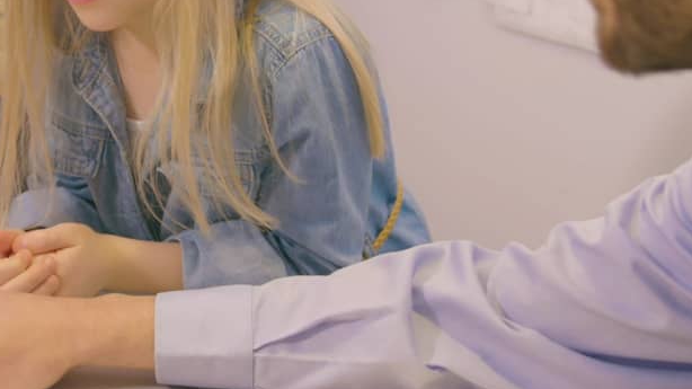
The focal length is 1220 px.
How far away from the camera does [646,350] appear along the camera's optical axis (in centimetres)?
85

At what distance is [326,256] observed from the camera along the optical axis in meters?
1.19

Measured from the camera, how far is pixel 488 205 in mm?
1955

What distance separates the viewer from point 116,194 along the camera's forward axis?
1318mm

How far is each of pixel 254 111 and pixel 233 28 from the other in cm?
8

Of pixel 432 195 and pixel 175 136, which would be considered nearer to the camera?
pixel 175 136

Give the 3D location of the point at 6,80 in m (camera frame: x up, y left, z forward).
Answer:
(0.12, 0.37, 1.30)

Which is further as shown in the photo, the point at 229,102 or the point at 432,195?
the point at 432,195

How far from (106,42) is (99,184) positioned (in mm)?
156

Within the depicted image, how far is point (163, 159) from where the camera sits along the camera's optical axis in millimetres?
1202

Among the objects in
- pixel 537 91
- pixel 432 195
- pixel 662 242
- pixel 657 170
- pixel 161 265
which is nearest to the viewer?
pixel 662 242

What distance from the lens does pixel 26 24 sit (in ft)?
4.24

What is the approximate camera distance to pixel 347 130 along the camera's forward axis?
121 centimetres

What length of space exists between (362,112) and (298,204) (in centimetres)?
12

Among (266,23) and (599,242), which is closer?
(599,242)

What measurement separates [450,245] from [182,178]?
1.10ft

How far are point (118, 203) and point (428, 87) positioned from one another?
0.96m

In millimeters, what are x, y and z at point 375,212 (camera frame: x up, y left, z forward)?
(-19, -32, 1339)

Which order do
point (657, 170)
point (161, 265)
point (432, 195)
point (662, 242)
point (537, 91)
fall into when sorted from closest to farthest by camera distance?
point (662, 242) → point (161, 265) → point (657, 170) → point (537, 91) → point (432, 195)

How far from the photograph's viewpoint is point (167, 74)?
1207 millimetres

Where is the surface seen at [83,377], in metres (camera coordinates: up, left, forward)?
(-0.14, 0.20, 0.91)

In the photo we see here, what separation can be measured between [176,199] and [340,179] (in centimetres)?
17

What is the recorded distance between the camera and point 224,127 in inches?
46.3
